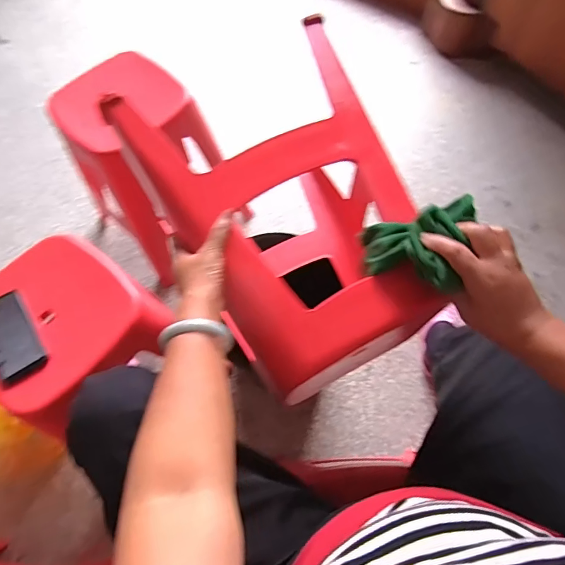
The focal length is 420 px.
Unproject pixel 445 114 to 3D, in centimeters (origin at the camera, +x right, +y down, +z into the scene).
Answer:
(57.4, -59.2, 146.8)

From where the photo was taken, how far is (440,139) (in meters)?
1.46

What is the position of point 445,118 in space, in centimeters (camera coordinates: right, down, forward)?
(57.2, -57.4, 146.2)

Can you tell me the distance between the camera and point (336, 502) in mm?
518

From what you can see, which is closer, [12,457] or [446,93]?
[12,457]

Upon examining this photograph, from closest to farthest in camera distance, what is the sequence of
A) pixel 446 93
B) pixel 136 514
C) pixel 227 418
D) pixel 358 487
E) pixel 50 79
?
pixel 136 514 → pixel 227 418 → pixel 358 487 → pixel 446 93 → pixel 50 79

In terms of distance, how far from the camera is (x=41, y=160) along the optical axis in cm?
156.0

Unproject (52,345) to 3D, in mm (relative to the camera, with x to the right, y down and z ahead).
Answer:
(-391, 108, 708)

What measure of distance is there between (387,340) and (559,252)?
86.5 centimetres

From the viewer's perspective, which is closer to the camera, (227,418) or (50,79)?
(227,418)

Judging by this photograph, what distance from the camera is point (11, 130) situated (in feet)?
5.29

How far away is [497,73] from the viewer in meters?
1.54

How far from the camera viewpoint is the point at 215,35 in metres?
1.83

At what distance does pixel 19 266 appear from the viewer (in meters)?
0.75

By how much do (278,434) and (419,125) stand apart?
1.17 metres

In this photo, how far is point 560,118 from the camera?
1.52m

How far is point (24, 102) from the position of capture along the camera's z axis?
1.68 m

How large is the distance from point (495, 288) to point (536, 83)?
1472mm

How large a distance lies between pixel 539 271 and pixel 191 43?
1.63m

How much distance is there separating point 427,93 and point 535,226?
2.041ft

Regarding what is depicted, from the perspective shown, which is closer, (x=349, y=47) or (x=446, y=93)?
(x=446, y=93)

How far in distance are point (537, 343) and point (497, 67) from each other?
1.50m

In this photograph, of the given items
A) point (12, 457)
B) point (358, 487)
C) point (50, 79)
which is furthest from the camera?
point (50, 79)
